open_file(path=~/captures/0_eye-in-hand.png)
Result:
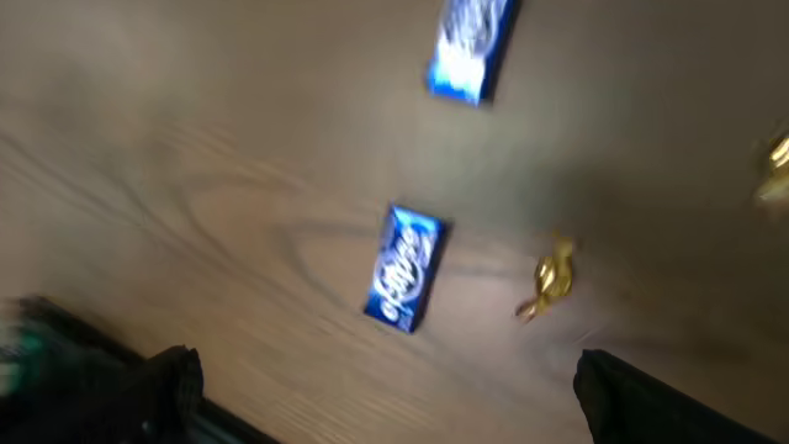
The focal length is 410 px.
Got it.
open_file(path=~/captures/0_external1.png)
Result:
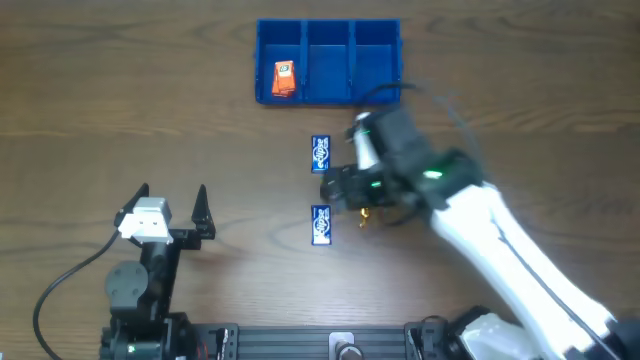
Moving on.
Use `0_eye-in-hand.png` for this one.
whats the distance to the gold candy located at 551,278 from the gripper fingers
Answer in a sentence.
Distance is 6.4 in.

